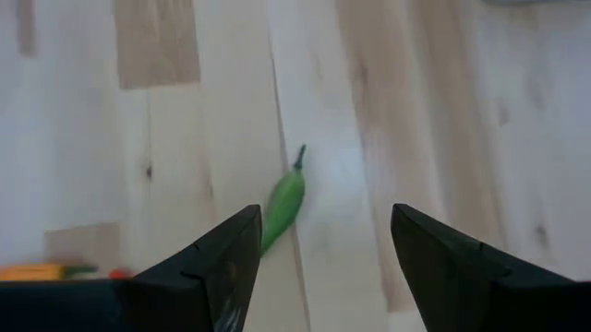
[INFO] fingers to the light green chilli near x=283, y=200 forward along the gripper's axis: 4.8 centimetres
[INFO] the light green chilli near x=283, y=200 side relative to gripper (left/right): left
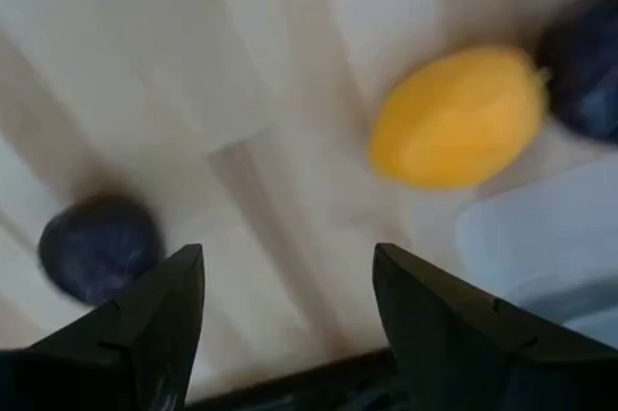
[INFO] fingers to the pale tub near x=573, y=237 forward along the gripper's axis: 14.5 centimetres
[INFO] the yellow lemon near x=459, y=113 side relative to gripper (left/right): right
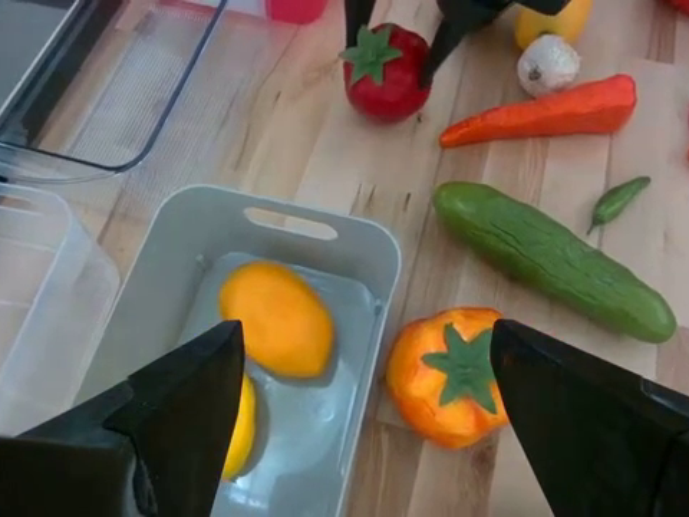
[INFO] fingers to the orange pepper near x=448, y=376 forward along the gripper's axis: 11.0 centimetres
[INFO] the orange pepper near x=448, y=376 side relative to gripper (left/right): right
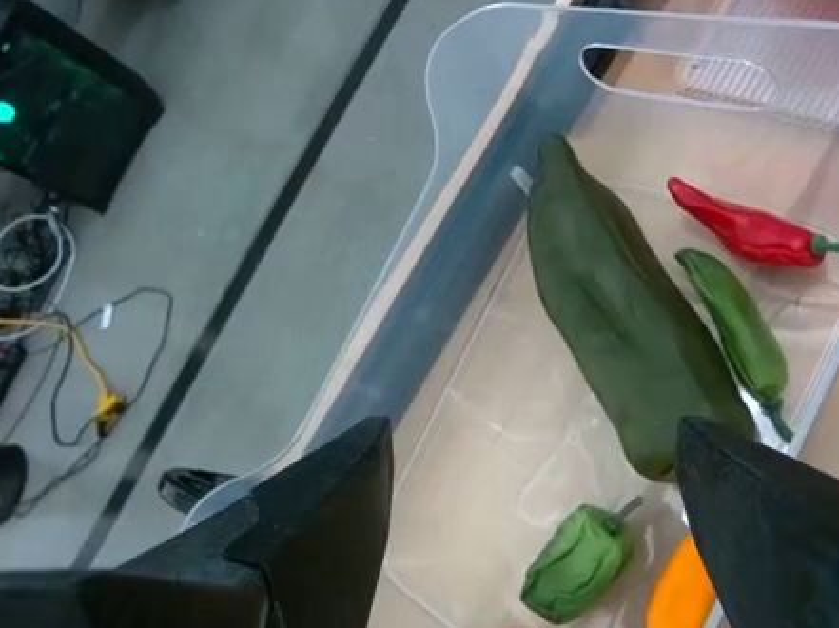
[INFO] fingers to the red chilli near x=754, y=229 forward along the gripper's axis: 10.2 centimetres
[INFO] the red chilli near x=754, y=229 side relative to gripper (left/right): right
